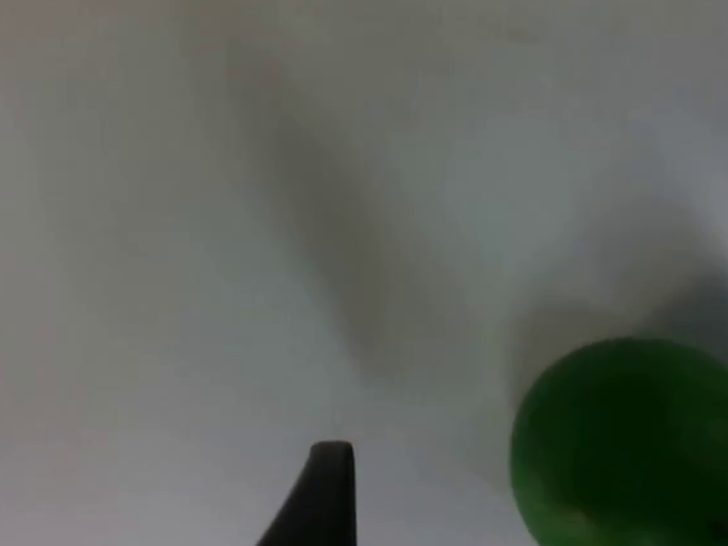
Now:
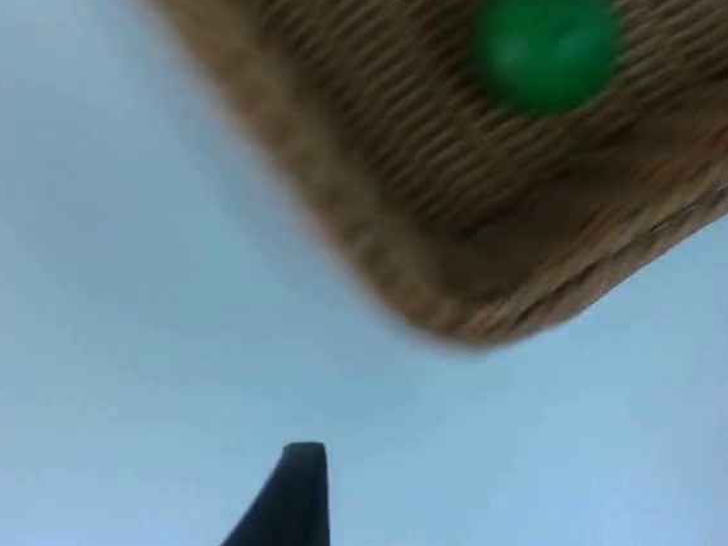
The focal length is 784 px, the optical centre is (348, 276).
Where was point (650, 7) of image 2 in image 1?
out of view
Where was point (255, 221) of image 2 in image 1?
out of view
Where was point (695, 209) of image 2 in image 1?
out of view
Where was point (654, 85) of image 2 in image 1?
out of view
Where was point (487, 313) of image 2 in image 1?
out of view
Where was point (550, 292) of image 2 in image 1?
out of view
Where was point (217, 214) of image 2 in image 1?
out of view
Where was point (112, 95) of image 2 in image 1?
out of view
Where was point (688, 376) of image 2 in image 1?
out of view
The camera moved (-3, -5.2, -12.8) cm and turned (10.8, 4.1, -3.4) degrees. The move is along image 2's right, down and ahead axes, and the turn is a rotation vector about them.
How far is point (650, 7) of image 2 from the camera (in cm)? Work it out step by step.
In image 1: out of view, so can't triangulate
Depth by eye ≈ 27.0 cm
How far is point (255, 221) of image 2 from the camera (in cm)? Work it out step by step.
In image 1: out of view, so can't triangulate
Depth by eye ≈ 27.1 cm
